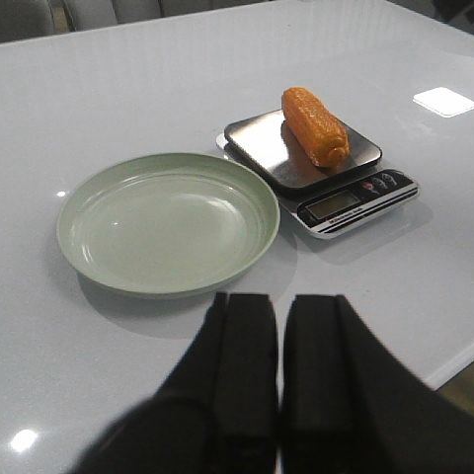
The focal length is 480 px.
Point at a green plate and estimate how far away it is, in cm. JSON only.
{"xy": [173, 224], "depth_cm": 46.3}
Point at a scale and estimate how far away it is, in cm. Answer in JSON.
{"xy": [337, 199], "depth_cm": 48.0}
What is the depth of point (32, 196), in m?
0.50
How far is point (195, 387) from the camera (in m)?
0.08
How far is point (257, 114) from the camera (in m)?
0.66
